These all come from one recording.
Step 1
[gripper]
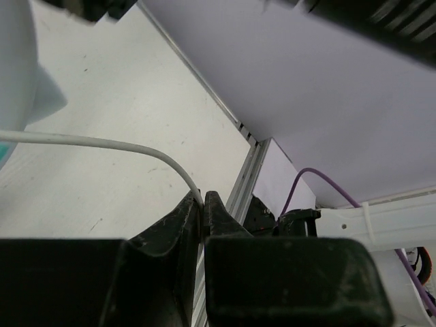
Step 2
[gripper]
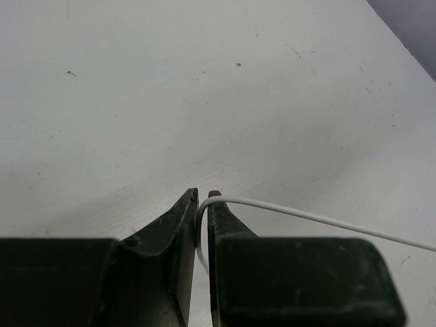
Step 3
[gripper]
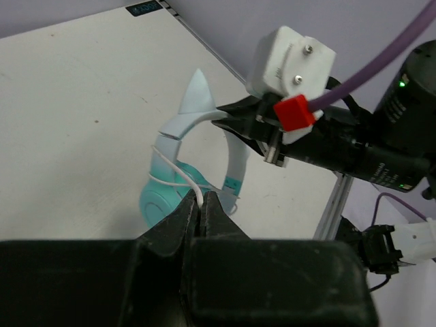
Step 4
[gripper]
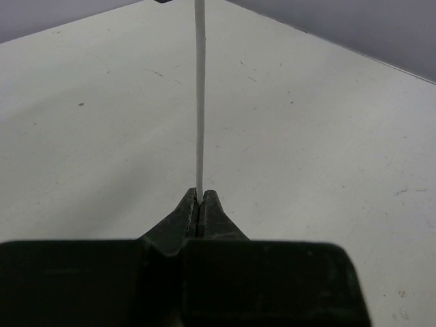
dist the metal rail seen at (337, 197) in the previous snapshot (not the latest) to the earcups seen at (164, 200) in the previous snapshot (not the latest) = 59.6 centimeters.
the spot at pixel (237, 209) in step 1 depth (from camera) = 50.8 centimeters.
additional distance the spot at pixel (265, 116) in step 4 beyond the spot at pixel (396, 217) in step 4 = 8.3 centimeters.
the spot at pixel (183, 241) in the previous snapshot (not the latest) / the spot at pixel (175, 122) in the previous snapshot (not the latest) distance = 20.4 centimeters.
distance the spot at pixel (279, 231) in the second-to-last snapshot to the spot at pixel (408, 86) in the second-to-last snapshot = 44.4 centimeters.
